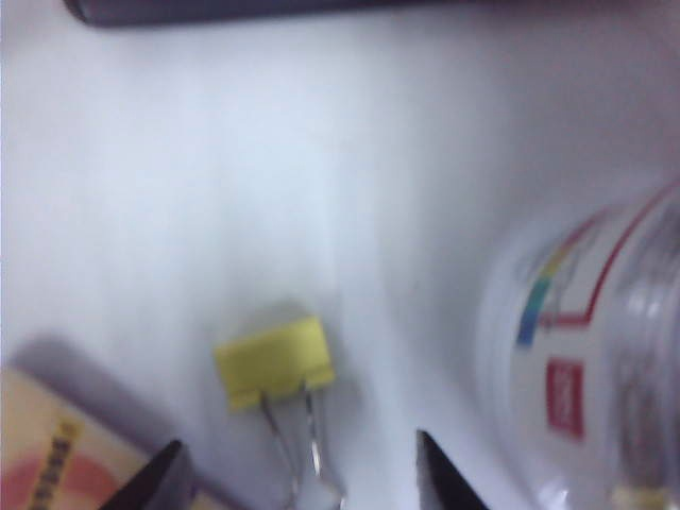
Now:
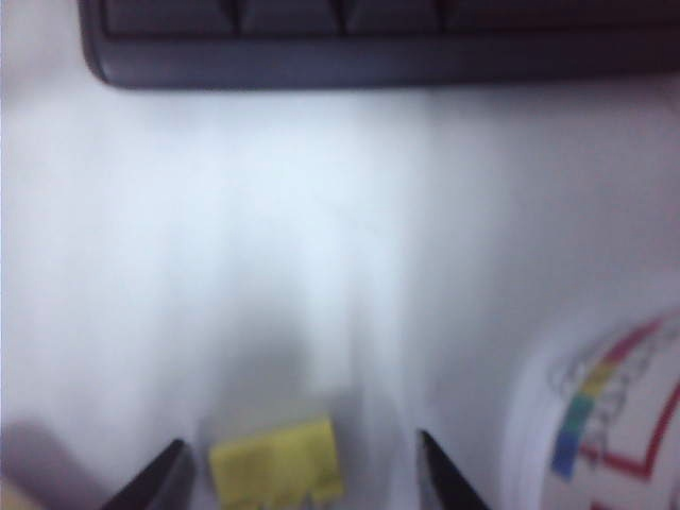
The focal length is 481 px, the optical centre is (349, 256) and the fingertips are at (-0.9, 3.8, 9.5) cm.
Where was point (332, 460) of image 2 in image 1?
[323, 350]
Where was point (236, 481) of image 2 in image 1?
[238, 374]
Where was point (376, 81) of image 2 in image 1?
[345, 3]
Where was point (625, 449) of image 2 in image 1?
[573, 308]
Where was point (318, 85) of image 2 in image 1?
[290, 11]
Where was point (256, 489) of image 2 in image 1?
[256, 379]
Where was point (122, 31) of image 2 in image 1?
out of view
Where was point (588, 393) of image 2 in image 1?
[547, 274]
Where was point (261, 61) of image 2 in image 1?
out of view
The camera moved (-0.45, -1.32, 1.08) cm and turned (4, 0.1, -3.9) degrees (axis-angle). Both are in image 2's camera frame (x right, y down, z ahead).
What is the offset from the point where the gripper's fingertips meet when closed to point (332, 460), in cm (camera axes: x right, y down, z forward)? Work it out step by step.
Match in image 1: (323, 350)
Lens distortion: small
Without the rotation = (323, 350) rotated by (-4, -0.1, 3.9) degrees = (314, 383)
Parallax in y = 383 - 460 = -77 px
Pixels from centre = 383 - 256 = 127 px
Depth = (focal length × move down - pixels from centre × move ahead) / parallax = (481 × (-1.32) - 127 × 1.08) / (-77) = (-634.92 - 137.16) / (-77) = -772.08 / (-77) = 10.0 cm
Right of the camera = (x - centre x) × depth / focal length = (332 - 349) × 10.0 / 481 = -0.4 cm
Down from the camera = (y - centre y) × depth / focal length = (460 - 256) × 10.0 / 481 = 4.2 cm
Offset = (right, down, depth) - fingertips = (-0.4, 4.2, 10.0) - (-0.9, 3.8, 9.5) = (0.5, 0.4, 0.5) cm
Between the fingers? yes
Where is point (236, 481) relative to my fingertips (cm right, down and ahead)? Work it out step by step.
Match in image 1: (238, 374)
Lens distortion: small
Without the rotation = (238, 374) rotated by (-4, -0.1, 3.9) degrees = (226, 402)
Parallax in y = 402 - 481 = -79 px
Pixels from centre = 402 - 256 = 146 px
Depth = (focal length × move down - pixels from centre × move ahead) / parallax = (481 × (-1.32) - 146 × 1.08) / (-79) = (-634.92 - 157.68) / (-79) = -792.6 / (-79) = 10.0 cm
Right of the camera = (x - centre x) × depth / focal length = (236 - 349) × 10.0 / 481 = -2.3 cm
Down from the camera = (y - centre y) × depth / focal length = (481 - 256) × 10.0 / 481 = 4.7 cm
Offset = (right, down, depth) - fingertips = (-2.3, 4.7, 10.0) - (-0.9, 3.8, 9.5) = (-1.4, 0.9, 0.5) cm
Between the fingers? maybe
